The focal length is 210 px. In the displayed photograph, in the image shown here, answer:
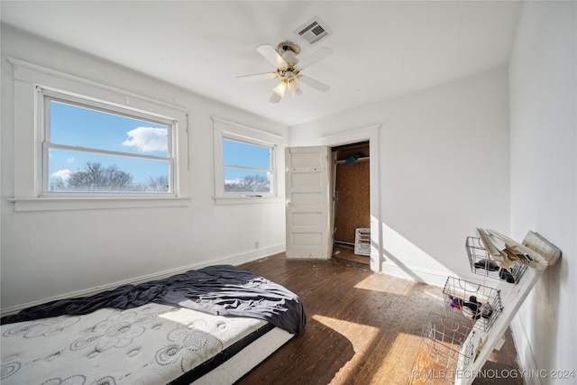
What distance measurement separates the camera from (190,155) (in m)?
2.99

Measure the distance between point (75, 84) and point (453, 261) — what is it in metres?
4.72

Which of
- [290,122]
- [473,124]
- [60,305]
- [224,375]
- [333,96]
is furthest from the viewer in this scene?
[290,122]

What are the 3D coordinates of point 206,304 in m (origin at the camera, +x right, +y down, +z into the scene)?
(-0.69, 0.94, 1.73)

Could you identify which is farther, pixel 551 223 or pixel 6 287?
pixel 6 287

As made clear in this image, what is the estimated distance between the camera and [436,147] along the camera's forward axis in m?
2.72

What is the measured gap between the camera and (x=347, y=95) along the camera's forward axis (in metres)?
3.03

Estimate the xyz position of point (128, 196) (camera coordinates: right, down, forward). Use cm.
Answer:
(-193, 4, 249)

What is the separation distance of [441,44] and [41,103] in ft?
12.9

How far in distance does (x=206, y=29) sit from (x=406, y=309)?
3308mm

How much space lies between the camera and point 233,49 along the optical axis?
2070 mm

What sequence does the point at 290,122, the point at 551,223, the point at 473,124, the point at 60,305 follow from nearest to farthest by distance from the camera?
the point at 551,223, the point at 60,305, the point at 473,124, the point at 290,122

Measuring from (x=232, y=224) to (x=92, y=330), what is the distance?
2107mm

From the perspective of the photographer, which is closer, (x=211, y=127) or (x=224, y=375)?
(x=224, y=375)

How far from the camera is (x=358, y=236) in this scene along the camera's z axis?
4.21m

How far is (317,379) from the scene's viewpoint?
4.41ft

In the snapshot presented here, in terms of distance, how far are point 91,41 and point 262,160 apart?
2.67 metres

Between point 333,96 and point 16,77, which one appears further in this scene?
point 333,96

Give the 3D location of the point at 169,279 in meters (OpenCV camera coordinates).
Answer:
(-1.30, 0.96, 2.28)

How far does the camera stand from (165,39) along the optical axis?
1942 millimetres

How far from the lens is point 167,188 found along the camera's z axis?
2.88 m

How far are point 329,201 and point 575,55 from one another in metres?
3.17

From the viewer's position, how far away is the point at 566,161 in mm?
873
